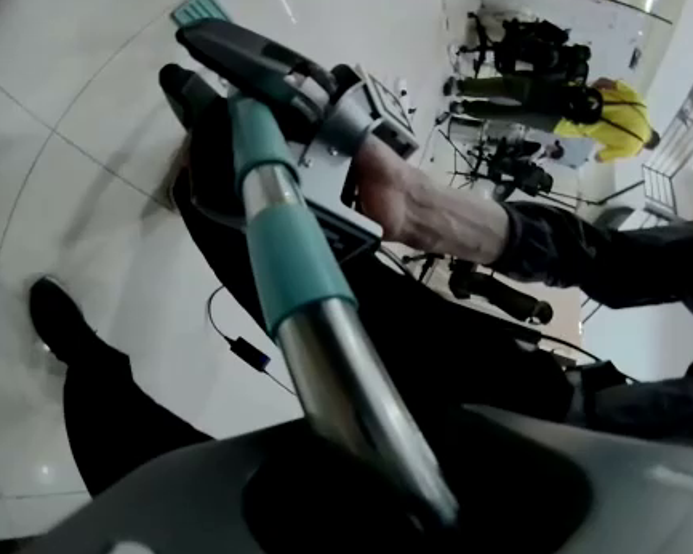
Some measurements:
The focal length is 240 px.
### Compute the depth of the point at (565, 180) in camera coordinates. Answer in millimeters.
Around 2835 mm.

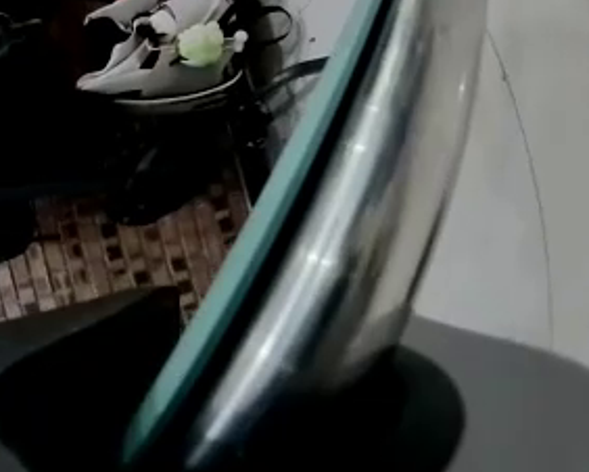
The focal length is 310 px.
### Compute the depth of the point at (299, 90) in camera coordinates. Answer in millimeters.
Around 755 mm.

